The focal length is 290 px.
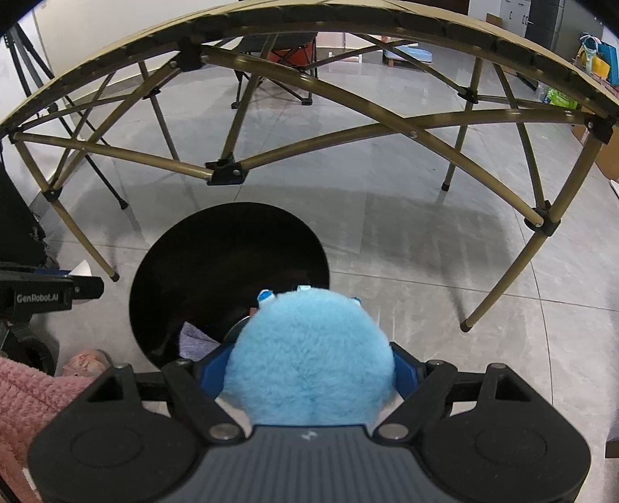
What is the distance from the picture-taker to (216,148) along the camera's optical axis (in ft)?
2.874

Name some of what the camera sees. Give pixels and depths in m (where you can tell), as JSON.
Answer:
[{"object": "pink fuzzy sleeve", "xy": [27, 394]}, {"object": "folding table", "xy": [361, 131], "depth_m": 0.243}, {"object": "fluffy blue toy", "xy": [309, 355], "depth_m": 0.111}]

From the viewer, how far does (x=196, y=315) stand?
411 millimetres

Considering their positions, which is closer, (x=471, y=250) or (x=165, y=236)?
(x=165, y=236)

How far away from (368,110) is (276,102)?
3.506 feet

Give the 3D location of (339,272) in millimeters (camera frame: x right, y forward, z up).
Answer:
(59, 597, 15)

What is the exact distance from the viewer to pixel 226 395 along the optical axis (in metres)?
0.112

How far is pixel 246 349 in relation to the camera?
0.383ft

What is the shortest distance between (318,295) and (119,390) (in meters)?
0.093

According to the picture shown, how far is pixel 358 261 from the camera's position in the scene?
609 mm

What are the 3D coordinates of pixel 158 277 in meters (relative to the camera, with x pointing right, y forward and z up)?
(-0.187, 0.318, 0.004)

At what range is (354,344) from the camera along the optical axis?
0.115m

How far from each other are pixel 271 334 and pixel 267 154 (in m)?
0.235

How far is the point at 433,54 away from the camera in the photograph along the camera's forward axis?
1.707m

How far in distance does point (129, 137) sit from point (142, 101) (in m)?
0.548

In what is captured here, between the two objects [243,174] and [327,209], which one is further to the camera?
[327,209]

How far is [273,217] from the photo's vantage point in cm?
33.1

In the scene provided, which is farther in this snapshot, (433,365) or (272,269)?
(272,269)
